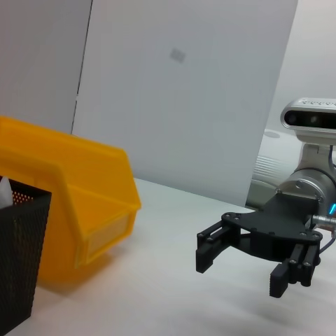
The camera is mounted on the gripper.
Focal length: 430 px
Operator: The spot at (x=8, y=218) or the spot at (x=218, y=267): which one is nearer the camera?
Options: the spot at (x=218, y=267) | the spot at (x=8, y=218)
Robot: the spot at (x=8, y=218)
Operator: closest to cam between the spot at (x=60, y=283) and the spot at (x=286, y=279)?
Options: the spot at (x=60, y=283) | the spot at (x=286, y=279)
Robot: the spot at (x=286, y=279)
Operator: Distance, the spot at (x=218, y=267) to the spot at (x=286, y=279)?
Options: 30.2 centimeters | 14.9 centimeters | 21.2 centimeters
Robot: 21.2 centimeters
